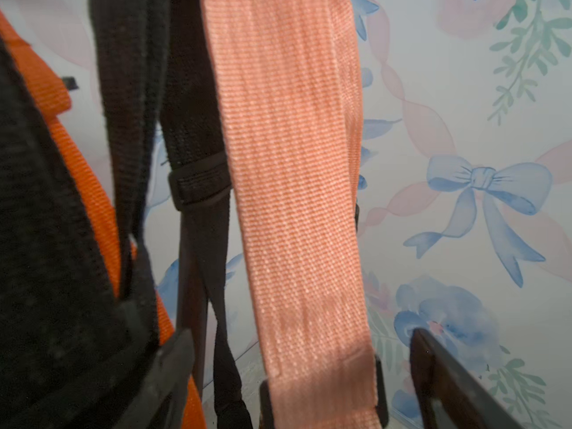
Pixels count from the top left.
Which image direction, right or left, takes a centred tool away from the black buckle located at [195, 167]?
right
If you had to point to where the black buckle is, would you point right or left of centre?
left
